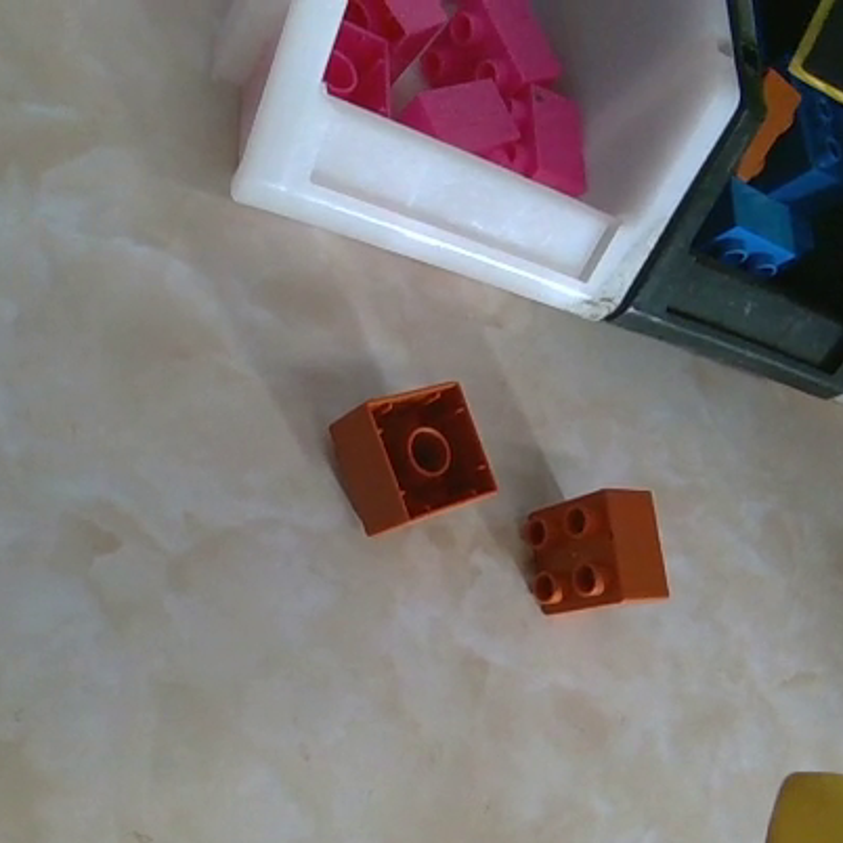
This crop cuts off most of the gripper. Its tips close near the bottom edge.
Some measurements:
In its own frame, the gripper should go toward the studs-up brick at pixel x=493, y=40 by 1.6 in to the right and 3.6 in up.
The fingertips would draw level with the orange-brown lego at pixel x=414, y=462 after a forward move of 4.8 in.
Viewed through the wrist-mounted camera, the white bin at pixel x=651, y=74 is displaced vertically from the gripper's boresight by 3.2 in up.
